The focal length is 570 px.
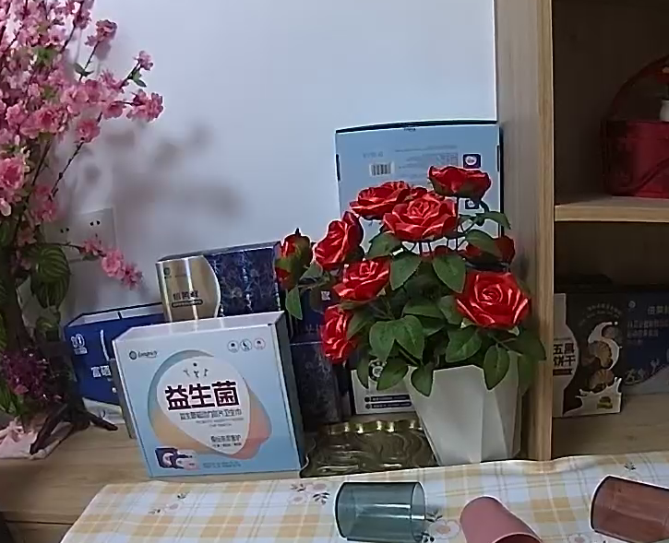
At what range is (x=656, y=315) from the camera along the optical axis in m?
0.856

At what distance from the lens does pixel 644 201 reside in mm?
673

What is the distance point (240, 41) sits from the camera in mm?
980

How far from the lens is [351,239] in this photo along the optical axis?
0.647 metres

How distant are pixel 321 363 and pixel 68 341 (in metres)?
0.531

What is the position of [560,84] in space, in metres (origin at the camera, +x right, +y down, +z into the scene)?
(0.356, -0.330, 0.872)

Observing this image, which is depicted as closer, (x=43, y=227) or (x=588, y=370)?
(x=588, y=370)

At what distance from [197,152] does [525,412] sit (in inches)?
28.89

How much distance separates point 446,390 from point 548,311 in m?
0.157

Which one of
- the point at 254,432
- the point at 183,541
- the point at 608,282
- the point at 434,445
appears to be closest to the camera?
the point at 183,541

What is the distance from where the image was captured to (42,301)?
3.625 ft

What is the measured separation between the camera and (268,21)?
0.965 m

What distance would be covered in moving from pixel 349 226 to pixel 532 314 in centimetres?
24.0

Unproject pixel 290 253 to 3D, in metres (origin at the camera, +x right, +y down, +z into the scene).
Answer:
(-0.059, -0.024, 0.758)

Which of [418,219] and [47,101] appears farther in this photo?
[47,101]

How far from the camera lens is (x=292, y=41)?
0.964 meters

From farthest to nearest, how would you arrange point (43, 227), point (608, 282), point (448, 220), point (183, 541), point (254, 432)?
point (43, 227) → point (608, 282) → point (254, 432) → point (183, 541) → point (448, 220)

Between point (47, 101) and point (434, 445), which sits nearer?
point (434, 445)

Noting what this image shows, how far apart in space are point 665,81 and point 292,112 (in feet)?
2.038

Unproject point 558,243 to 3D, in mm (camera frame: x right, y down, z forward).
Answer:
(380, -55, 927)

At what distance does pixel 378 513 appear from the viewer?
0.554 meters

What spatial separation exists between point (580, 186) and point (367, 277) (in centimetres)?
49.8

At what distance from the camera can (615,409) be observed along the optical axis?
32.74 inches
